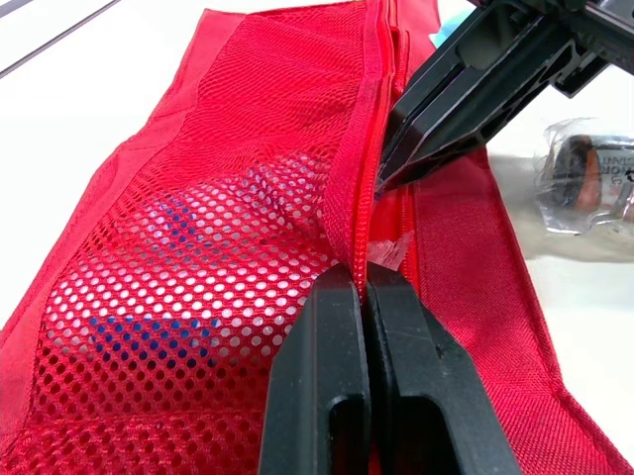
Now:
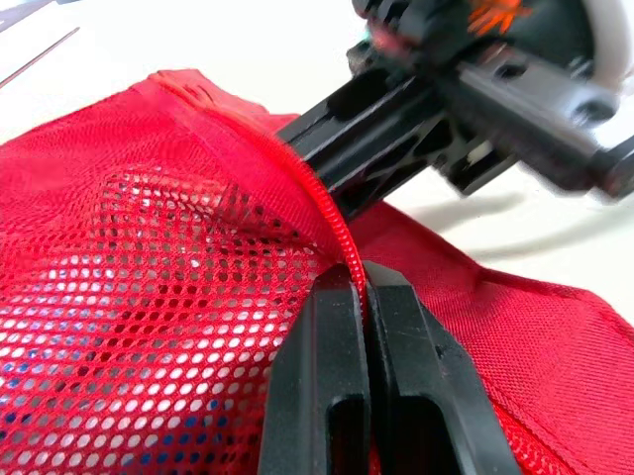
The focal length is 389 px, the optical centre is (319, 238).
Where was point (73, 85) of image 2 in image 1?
[134, 50]
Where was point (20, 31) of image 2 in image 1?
out of view
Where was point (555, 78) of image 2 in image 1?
out of view
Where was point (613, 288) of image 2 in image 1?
out of view
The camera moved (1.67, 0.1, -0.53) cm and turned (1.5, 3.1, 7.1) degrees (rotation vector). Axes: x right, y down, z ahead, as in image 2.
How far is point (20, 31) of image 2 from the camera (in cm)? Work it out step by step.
Same point in image 1: out of view, so can't triangulate
Estimated depth ≈ 37.6 cm
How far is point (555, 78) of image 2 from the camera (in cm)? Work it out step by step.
Same point in image 1: out of view, so can't triangulate
Estimated depth ≈ 7.4 cm
